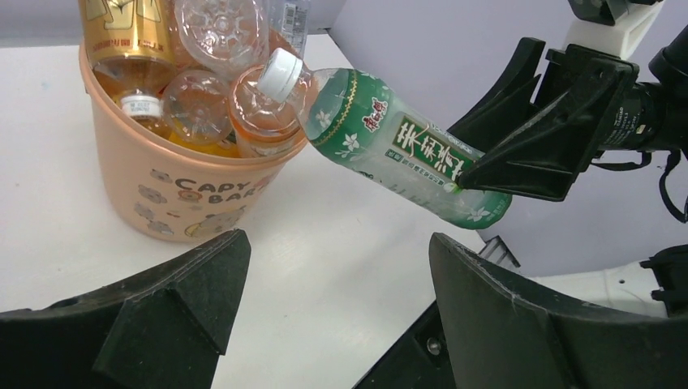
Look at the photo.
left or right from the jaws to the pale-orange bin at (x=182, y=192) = left
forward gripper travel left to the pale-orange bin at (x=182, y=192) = 148 millimetres
